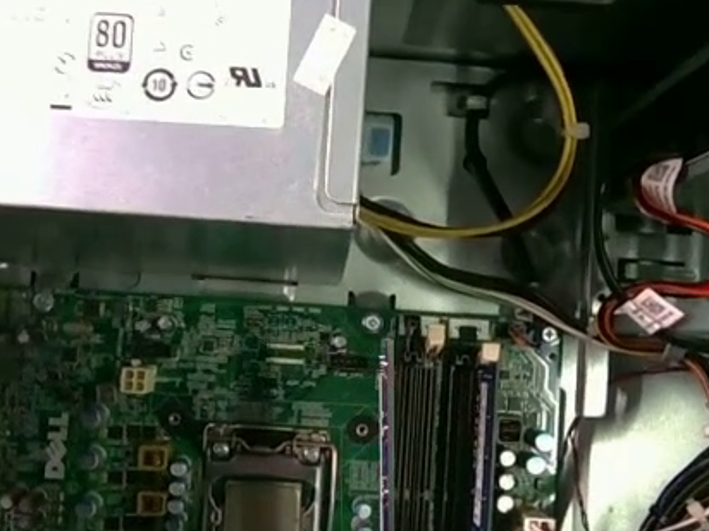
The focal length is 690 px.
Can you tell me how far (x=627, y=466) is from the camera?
0.291 m

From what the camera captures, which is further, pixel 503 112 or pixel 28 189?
pixel 503 112

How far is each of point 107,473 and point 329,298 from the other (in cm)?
11.4

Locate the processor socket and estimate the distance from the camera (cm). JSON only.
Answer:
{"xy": [258, 523], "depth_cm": 26.1}

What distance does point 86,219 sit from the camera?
14.6 centimetres

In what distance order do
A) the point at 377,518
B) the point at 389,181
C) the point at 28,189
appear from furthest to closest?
the point at 389,181 > the point at 377,518 > the point at 28,189

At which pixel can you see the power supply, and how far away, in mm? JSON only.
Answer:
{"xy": [61, 50], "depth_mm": 138}

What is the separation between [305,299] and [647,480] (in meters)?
0.168

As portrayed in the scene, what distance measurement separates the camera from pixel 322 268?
0.744ft

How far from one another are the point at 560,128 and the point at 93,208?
0.725 feet

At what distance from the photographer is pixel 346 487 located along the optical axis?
270mm

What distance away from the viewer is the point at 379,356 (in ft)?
0.904

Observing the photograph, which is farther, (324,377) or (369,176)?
(369,176)

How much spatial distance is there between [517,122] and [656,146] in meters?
0.079

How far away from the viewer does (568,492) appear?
28.3cm

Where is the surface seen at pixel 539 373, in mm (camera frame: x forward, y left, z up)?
(278, -76, -45)

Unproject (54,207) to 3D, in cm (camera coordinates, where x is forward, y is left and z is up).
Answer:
(13.6, 6.0, 1.2)

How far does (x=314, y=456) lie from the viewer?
0.884 ft

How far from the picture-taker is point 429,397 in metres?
0.270
